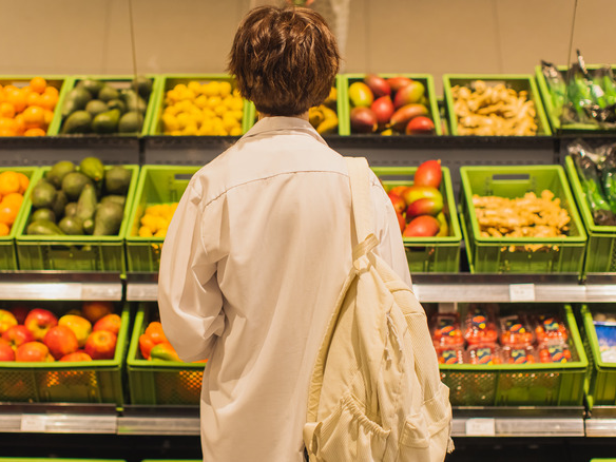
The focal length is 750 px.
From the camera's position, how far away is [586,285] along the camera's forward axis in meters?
2.66

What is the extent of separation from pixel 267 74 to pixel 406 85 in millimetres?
1634

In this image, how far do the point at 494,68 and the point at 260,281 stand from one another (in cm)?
293

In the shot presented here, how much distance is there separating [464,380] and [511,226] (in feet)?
1.91

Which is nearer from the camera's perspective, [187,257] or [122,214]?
[187,257]

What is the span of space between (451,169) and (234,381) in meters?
1.54

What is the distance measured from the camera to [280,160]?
1.66 meters

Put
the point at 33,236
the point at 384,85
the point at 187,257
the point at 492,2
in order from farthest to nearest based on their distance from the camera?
the point at 492,2, the point at 384,85, the point at 33,236, the point at 187,257

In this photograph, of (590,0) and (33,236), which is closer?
(33,236)

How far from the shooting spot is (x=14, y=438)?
3097 millimetres

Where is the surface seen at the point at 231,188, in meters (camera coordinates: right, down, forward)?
(-0.17, -0.09, 1.64)

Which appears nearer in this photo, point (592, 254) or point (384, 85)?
point (592, 254)

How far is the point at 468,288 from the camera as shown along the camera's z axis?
263 cm

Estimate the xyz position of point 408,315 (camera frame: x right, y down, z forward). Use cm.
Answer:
(22, 19, 168)

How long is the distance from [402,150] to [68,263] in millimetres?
1345

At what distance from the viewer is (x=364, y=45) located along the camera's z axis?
14.3 ft

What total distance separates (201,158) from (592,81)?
1616mm

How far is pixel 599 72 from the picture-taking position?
3.15m

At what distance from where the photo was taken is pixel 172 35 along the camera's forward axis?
12.0 feet

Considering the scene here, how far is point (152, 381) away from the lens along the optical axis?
2636 mm

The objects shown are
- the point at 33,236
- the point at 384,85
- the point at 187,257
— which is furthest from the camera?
the point at 384,85

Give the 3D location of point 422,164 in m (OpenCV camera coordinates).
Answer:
(0.44, -0.26, 2.89)

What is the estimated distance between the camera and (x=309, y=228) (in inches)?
65.5
